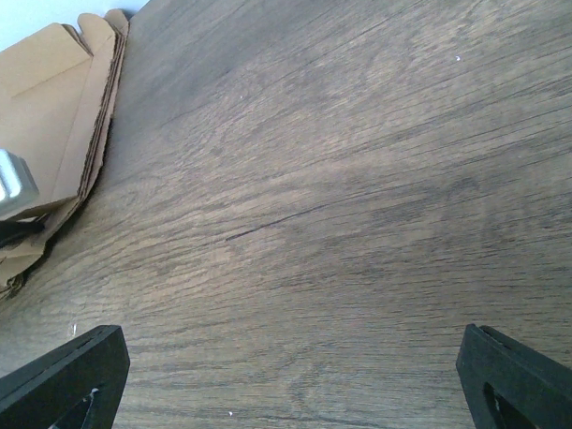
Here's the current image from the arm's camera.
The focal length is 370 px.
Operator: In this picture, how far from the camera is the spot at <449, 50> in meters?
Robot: 0.186 meters.
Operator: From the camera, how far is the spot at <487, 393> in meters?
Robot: 0.088 meters.
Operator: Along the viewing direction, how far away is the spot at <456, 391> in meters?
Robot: 0.135 meters.
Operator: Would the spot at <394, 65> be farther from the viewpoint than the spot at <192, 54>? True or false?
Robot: False.
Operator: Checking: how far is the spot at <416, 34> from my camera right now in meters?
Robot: 0.203 meters.
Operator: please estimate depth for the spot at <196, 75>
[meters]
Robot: 0.344 meters.
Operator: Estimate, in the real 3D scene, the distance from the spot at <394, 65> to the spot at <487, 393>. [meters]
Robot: 0.173 meters.
